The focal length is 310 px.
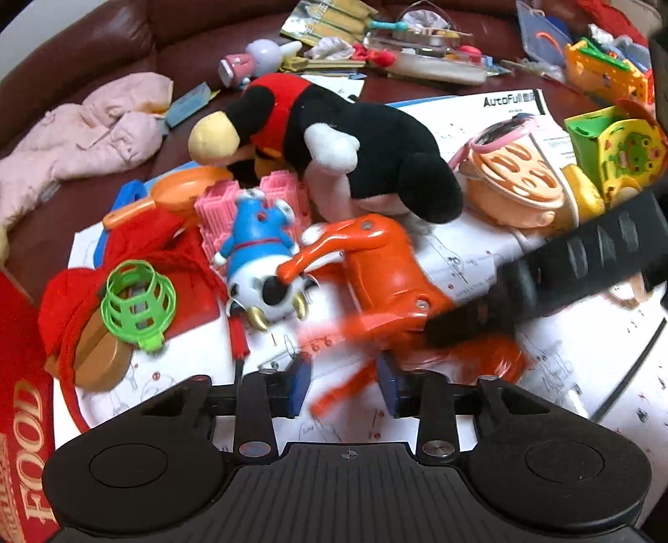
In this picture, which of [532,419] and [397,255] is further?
[397,255]

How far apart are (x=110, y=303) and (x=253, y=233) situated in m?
0.117

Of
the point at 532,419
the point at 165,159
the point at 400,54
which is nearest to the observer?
the point at 532,419

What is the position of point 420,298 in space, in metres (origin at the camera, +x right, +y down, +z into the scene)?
(0.039, 0.008, 0.165)

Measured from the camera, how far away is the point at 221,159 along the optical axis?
190 millimetres

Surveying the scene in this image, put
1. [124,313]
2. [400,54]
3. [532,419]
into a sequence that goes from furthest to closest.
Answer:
[400,54] > [124,313] > [532,419]

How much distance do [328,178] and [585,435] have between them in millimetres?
205

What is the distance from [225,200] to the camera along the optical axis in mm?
214

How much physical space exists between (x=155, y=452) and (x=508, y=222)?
0.287 metres

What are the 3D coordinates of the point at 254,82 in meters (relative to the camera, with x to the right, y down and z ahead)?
(-0.072, -0.155, 0.198)

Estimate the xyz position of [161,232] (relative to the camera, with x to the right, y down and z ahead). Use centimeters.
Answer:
(-15.5, -4.3, 22.5)

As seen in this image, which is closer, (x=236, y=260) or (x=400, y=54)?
(x=236, y=260)

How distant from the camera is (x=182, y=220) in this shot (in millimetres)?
235

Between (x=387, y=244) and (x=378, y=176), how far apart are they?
0.051 m

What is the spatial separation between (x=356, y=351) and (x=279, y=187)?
0.133 meters

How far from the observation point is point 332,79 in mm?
501

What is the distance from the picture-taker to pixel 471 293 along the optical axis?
22.2 centimetres

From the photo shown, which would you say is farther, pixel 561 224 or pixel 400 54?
pixel 400 54

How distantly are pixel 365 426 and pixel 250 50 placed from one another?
78.0cm

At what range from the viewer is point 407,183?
19.2 cm

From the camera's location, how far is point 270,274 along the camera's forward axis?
17.6 centimetres

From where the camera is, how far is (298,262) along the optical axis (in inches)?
6.87

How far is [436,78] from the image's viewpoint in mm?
574
